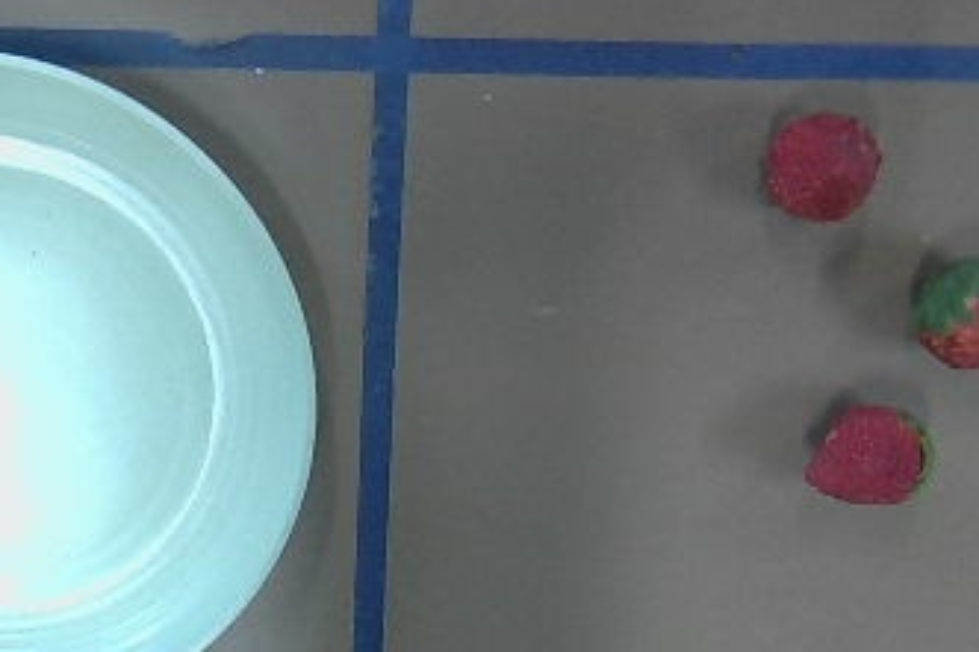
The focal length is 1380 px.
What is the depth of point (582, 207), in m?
0.41
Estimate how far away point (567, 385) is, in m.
0.42
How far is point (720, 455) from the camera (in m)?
0.43
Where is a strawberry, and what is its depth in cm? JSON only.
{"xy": [877, 449], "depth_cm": 40.8}
